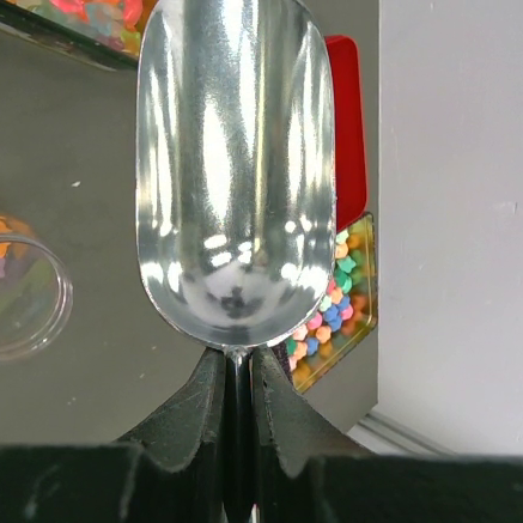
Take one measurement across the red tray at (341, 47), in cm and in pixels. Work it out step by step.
True span ≈ 18.4 cm
Edges: (342, 36), (353, 220)
Span in pixels = √((353 − 342)² + (220 − 36)²) = 184 px
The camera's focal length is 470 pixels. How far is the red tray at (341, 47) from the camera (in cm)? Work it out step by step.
Depth = focal length × true span ÷ span in pixels = 470 × 18.4 ÷ 184 = 47.0 cm
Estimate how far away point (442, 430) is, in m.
0.74
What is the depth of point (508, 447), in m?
0.67
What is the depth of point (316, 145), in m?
0.12
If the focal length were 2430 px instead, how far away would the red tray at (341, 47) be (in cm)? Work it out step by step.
Depth = focal length × true span ÷ span in pixels = 2430 × 18.4 ÷ 184 = 243.0 cm
